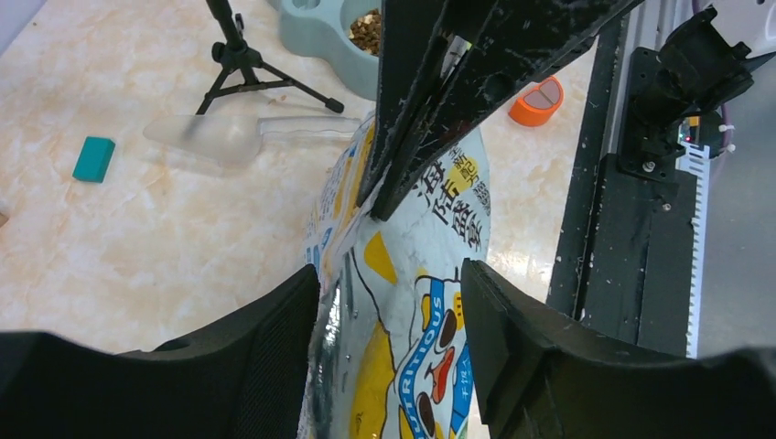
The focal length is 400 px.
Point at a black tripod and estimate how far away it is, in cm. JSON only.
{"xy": [242, 59], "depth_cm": 41.9}
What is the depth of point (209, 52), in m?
0.498
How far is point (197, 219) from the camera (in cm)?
42.9
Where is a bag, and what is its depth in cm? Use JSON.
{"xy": [411, 312], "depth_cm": 18.5}
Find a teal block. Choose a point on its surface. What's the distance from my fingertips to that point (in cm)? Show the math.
Where the fingertips would meet: pixel (394, 271), depth: about 14.9 cm
Teal block: pixel (92, 156), depth: about 42.9 cm
Ahead = object depth - fingertip depth = 42.9 - 14.9 = 28.0 cm
Right of the fingertips: about -33.1 cm
Down from the fingertips: about -8.8 cm
Total distance = sqrt(ahead^2 + right^2 + down^2) = sqrt(28.0^2 + (-33.1)^2 + (-8.8)^2) = 44.2 cm
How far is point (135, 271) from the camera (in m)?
0.407
